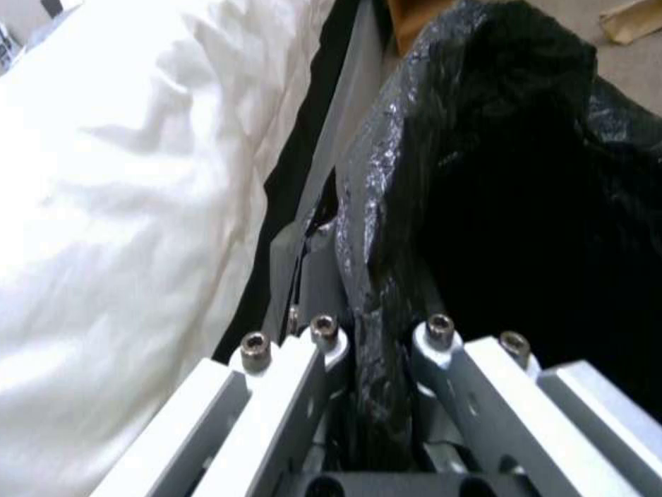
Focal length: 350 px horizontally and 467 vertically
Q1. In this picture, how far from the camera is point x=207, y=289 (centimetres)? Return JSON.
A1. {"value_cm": 36.0}

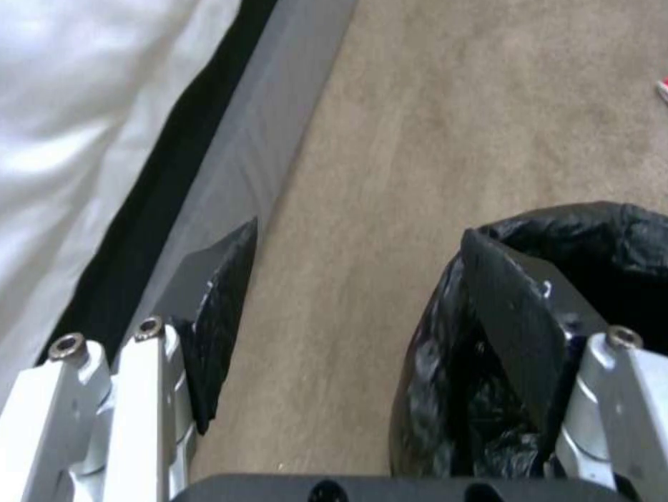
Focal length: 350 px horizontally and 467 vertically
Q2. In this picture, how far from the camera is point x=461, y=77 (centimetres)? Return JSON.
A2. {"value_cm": 68.6}

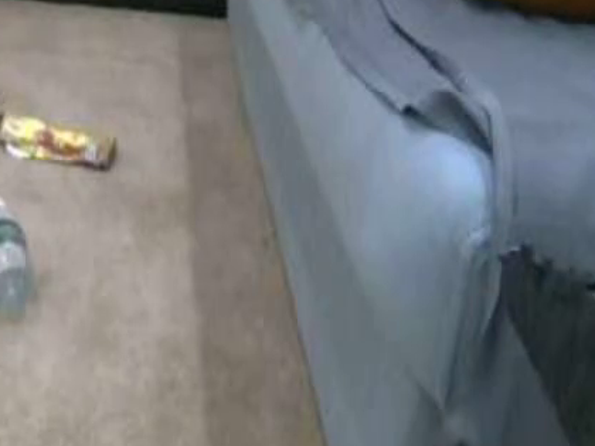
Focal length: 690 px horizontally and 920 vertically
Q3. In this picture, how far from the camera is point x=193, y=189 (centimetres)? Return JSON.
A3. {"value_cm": 108.9}

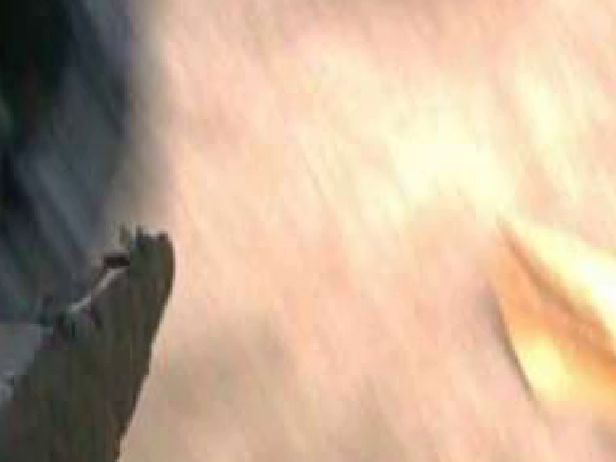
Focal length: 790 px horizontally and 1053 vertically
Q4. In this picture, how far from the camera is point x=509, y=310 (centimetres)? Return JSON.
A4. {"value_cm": 55.1}

